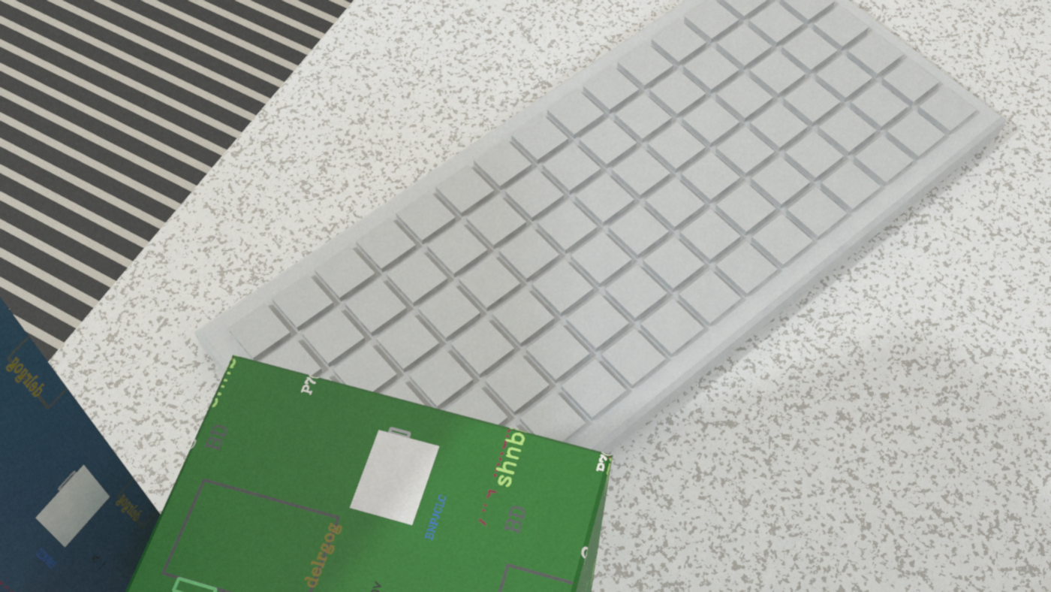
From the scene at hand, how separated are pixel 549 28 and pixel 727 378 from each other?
0.590 feet

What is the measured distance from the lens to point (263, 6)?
1665mm

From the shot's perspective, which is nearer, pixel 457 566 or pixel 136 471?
pixel 457 566

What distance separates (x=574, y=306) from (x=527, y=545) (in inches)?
9.70

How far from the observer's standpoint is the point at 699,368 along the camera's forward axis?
1.452 ft

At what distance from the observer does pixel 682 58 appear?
50.8 cm

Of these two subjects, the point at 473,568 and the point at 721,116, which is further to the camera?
the point at 721,116

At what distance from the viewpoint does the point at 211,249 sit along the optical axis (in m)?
0.48

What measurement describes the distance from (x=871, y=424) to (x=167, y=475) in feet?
0.82

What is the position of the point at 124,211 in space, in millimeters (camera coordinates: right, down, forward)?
(-484, -102, 1500)

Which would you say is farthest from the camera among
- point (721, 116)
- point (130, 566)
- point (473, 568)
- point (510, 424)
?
point (721, 116)

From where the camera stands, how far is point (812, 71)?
508 millimetres

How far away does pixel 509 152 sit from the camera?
0.48m

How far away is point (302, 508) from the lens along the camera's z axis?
0.21m

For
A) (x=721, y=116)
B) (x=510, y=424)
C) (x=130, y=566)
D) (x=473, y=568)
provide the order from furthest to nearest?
(x=721, y=116) → (x=510, y=424) → (x=130, y=566) → (x=473, y=568)

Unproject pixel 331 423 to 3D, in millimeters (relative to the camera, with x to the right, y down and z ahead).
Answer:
(-35, 23, 222)

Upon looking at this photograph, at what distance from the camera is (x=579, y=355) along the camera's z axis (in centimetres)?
44.0

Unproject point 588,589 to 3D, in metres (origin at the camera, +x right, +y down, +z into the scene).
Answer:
(0.013, 0.063, 0.265)

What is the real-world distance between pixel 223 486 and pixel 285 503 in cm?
1.2

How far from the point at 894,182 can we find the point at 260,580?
0.34 metres

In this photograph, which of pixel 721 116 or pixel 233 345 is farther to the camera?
pixel 721 116

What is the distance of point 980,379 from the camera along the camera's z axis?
454 mm

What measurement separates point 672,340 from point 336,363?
0.12 metres
